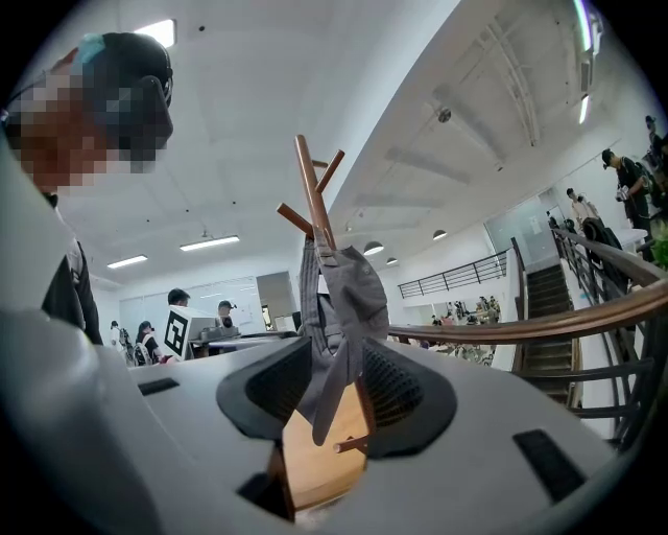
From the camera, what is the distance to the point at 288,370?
0.08 m

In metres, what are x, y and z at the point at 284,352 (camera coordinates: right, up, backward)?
(-0.028, -0.048, -0.079)

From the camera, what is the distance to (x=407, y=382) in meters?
0.06

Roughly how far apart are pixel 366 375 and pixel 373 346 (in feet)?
0.08

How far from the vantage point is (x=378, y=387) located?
7.9 centimetres

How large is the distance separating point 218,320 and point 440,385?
282 millimetres

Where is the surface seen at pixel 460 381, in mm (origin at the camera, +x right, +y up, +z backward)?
(52, -48, -46)

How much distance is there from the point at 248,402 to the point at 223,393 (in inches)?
0.42

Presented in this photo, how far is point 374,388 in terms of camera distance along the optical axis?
8.4 centimetres

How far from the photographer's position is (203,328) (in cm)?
18.2

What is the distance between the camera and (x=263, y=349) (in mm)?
79

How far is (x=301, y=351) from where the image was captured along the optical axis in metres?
0.09

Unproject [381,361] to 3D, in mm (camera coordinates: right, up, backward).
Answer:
(26, -53, -77)

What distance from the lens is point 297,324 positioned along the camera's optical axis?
7.560 feet

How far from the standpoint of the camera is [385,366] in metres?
0.07

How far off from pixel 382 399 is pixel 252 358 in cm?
7.7
